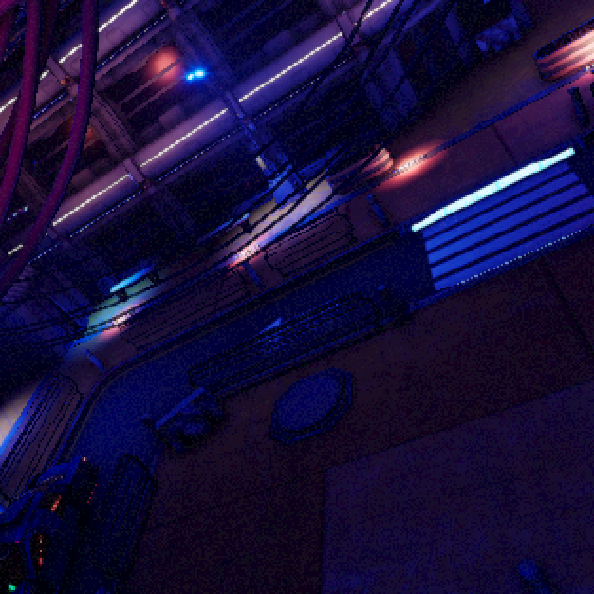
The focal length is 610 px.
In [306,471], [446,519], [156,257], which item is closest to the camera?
[446,519]

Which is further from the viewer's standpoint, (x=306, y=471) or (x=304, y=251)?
(x=304, y=251)

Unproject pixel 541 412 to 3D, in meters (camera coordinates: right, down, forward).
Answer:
(3.83, 1.86, 9.87)

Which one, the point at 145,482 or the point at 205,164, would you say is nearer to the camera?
the point at 145,482

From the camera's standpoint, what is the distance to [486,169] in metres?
17.4

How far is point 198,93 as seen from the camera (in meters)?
23.8

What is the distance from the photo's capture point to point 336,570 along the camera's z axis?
31.1 feet

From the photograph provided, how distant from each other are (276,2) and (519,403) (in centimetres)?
1764

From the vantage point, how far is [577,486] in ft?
28.1

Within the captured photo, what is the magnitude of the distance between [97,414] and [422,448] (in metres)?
12.4

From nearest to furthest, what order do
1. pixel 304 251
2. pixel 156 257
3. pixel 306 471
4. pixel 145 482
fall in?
pixel 306 471 < pixel 145 482 < pixel 304 251 < pixel 156 257

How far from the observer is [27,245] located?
5.30m

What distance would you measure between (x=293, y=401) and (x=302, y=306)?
175 inches

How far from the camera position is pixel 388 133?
945 inches

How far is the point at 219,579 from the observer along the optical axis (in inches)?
418

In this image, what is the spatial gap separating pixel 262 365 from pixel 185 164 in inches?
465

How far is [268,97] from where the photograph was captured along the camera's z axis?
896 inches

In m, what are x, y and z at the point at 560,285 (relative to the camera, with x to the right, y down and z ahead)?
(4.96, -0.18, 12.02)

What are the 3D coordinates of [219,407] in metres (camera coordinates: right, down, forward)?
(-1.97, 2.74, 14.74)

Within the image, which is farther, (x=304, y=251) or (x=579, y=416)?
(x=304, y=251)

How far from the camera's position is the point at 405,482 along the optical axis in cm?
1017

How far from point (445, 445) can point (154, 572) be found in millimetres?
6230

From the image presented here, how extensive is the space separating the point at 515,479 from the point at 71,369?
18854 mm
